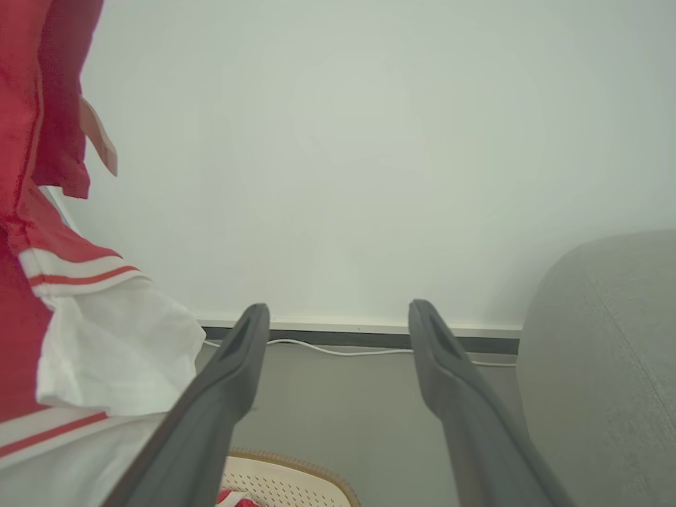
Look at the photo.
[request] What depth does the camera see the seat at <665, 359> at? I need it in cm. Answer in a sentence.
[reply] It's roughly 25.3 centimetres from the lens.
[request] Compared with pixel <575, 263>, is pixel <326, 265> farther from the camera? (Y/N)
[reply] Y
[request] What's the distance from my viewpoint to pixel <493, 101>? I need it in cm. Tell me briefly.
[reply] 50.9 centimetres.
[request] Do you think pixel <47, 265> or pixel <265, 134> is closer to the camera? Tell me briefly.
[reply] Looks like pixel <47, 265>.
[request] Check whether the distance from the camera to pixel <393, 250> is below 40 centimetres. (Y/N)
[reply] N
[request] What's the z-distance of pixel <438, 145> from the camera? I need it in cm. Answer in a sentence.
[reply] It's about 55.5 centimetres away.
